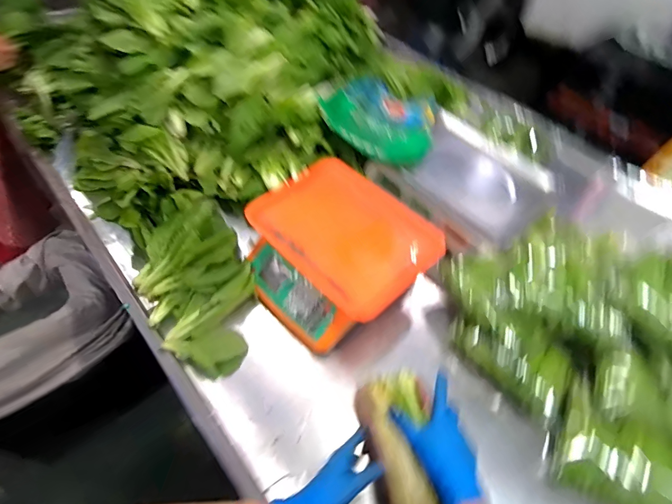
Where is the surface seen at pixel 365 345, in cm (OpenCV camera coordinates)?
(5.7, 18.4, 80.3)

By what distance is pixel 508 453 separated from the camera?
63.7cm

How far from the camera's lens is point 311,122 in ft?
2.73

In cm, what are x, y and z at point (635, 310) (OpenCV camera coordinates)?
(42.1, 8.2, 57.4)

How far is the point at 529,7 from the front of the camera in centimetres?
208.1

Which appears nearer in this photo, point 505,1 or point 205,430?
point 205,430

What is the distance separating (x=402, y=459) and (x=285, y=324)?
295 millimetres

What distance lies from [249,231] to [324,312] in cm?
28.7

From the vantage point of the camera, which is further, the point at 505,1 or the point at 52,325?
the point at 505,1

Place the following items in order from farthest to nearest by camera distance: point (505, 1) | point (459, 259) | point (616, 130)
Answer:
point (505, 1)
point (616, 130)
point (459, 259)

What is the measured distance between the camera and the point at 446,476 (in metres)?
0.49

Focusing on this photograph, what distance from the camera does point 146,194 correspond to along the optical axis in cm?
79.8

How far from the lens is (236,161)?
874mm

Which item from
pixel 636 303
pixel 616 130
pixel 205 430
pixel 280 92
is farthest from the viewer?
pixel 616 130

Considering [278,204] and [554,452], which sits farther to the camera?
[278,204]

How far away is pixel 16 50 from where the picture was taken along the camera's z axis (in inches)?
44.00

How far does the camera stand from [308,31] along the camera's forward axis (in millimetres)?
928

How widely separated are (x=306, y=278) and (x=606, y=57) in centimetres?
189.6

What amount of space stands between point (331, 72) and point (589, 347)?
74.7cm

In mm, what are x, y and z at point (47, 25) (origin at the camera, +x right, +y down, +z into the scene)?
(-792, -622, 1118)

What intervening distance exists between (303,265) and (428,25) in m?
2.31

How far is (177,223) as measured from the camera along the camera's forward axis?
2.454 feet

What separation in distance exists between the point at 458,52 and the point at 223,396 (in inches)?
94.08
